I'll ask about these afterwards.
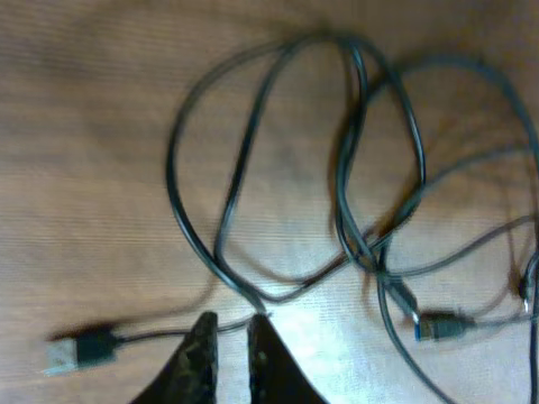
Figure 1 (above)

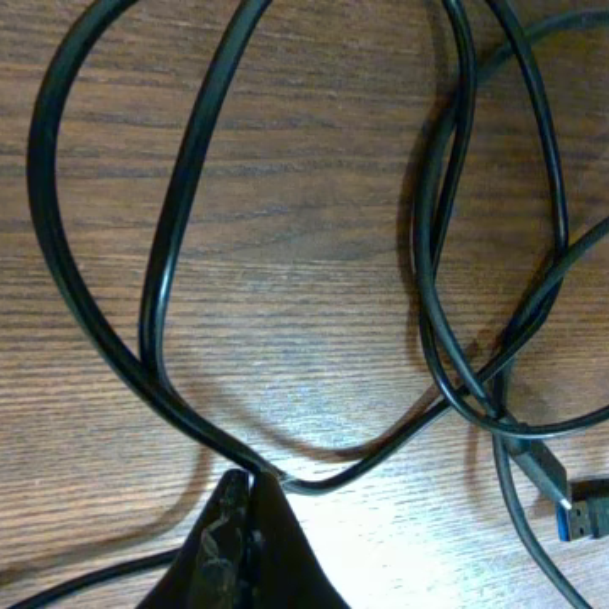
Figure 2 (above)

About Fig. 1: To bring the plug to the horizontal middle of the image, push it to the right.
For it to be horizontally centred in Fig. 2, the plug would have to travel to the left.
